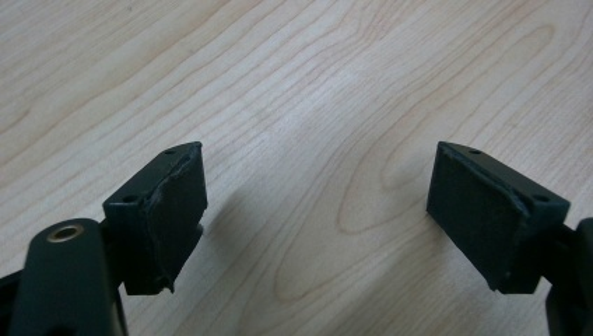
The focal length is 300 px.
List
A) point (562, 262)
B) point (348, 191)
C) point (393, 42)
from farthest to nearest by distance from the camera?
point (393, 42)
point (348, 191)
point (562, 262)

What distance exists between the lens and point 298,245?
0.332ft

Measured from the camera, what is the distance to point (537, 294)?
0.09 meters

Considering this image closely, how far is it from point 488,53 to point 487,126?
0.04 meters

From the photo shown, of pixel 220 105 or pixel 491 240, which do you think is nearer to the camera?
pixel 491 240

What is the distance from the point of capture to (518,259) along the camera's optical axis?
0.210 ft

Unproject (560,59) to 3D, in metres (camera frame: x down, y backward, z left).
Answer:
(-0.044, -0.121, -0.106)

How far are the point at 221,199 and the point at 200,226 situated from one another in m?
0.01

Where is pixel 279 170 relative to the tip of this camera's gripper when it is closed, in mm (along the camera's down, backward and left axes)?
(-1, 0, 16)

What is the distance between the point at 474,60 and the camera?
12.4cm

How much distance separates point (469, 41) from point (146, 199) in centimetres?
13.7

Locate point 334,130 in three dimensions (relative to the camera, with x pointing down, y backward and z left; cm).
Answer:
(-1.4, -11.6, -1.5)

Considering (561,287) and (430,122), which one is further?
(430,122)

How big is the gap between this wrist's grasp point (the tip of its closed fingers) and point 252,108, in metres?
0.04

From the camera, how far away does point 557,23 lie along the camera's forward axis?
0.13 meters

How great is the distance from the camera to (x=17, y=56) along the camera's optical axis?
143 mm

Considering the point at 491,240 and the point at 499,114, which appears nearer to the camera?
the point at 491,240

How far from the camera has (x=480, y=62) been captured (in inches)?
4.86

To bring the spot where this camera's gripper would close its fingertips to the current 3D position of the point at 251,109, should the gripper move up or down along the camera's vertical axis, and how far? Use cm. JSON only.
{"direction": "up", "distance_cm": 2.5}

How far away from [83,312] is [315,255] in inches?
2.62

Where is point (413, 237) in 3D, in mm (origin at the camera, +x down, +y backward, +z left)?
(23, -100, -38)

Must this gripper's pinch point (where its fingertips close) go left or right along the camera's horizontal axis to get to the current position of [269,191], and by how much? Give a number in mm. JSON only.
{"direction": "left", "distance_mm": 20}

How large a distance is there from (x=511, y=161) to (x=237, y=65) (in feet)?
0.37

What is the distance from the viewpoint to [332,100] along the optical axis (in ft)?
0.40

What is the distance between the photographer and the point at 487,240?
0.232ft

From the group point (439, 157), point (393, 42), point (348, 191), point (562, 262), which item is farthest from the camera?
point (393, 42)
